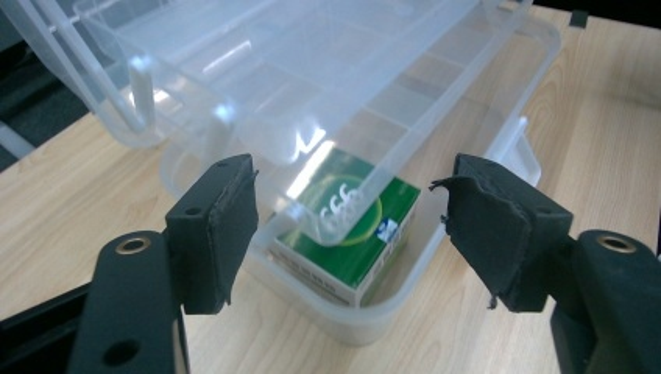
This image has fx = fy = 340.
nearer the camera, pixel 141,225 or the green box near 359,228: green box near 359,228
